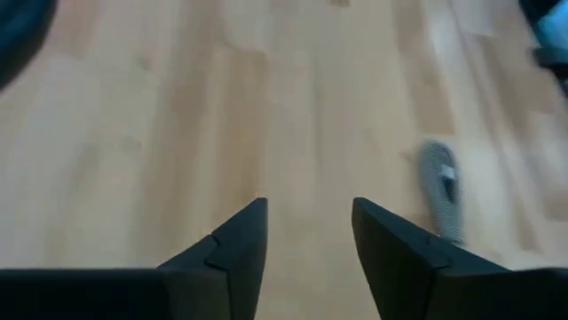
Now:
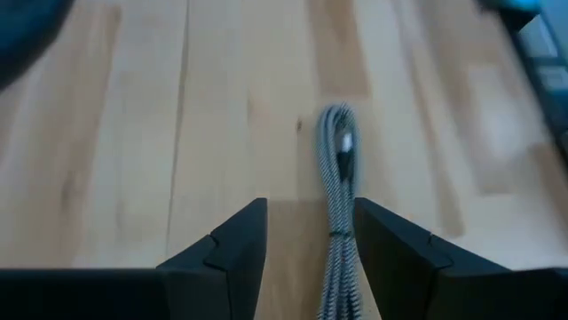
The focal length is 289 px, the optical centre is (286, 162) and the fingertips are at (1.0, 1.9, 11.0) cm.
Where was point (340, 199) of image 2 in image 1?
[449, 216]
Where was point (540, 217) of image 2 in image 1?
out of view
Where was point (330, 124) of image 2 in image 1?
[436, 156]
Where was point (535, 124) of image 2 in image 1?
out of view
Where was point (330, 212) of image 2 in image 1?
[439, 227]
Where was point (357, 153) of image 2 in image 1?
[459, 180]
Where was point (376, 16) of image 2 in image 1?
[455, 68]
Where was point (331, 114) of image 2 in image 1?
[434, 148]
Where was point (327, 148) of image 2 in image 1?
[435, 174]
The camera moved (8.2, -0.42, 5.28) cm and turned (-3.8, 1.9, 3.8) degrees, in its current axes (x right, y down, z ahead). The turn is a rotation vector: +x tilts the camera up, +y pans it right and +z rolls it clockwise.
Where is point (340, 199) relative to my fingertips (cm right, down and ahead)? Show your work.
Match in image 1: (449, 216)
Lens distortion: small
With the camera's turn undone = (449, 216) rotated by (3.8, -1.9, -3.8) degrees = (438, 185)
Disparity in x = 438 − 340 = 98 px
Pixels from centre = 438 − 286 = 152 px
Depth = (focal length × move right − pixels from centre × move ahead) / disparity = (289 × 8.2 − 152 × 5.28) / 98 = (2369.8 − 802.56) / 98 = 1567.24 / 98 = 16.0 cm
Right of the camera = (x − centre x) × depth / focal length = (340 − 286) × 16.0 / 289 = 3.0 cm
Down from the camera = (y − centre y) × depth / focal length = (199 − 162) × 16.0 / 289 = 2.0 cm
Offset = (right, down, depth) − fingertips = (3.0, 2.0, 16.0) − (1.0, 1.9, 11.0) = (2.0, 0.1, 5.0) cm
Between the fingers? no
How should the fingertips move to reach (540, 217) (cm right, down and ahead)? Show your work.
Match in image 1: out of view, so can't triangulate
Depth ≈ 19.0 cm
Right of the camera ≈ 17.0 cm
Down from the camera ≈ 3.6 cm
Offset = (right, down, depth) − fingertips = (17.0, 3.6, 19.0) − (1.0, 1.9, 11.0) = (16.0, 1.7, 8.0) cm
Between the fingers? no
